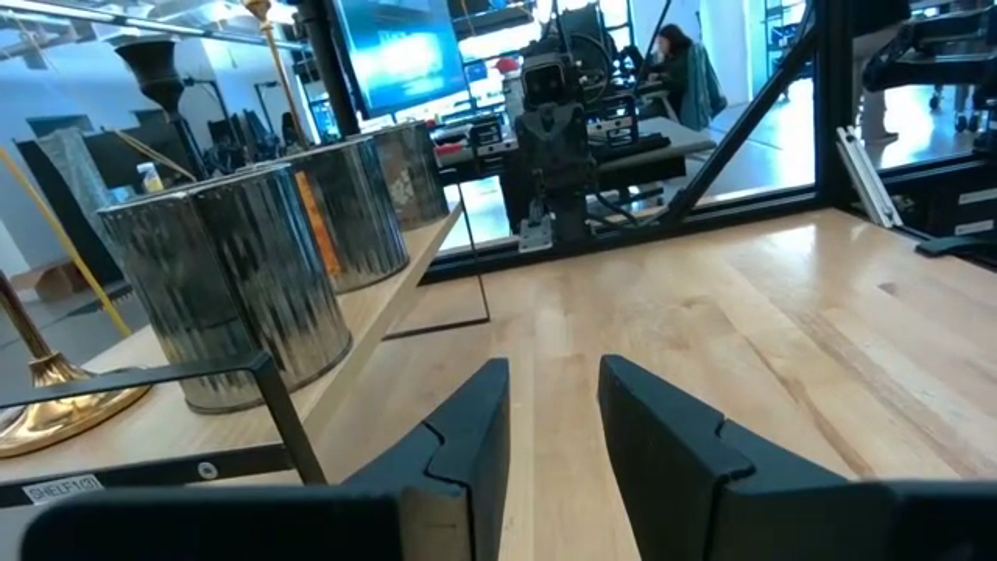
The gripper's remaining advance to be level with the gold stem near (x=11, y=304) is thirteen centimetres.
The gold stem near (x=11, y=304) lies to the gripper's left.
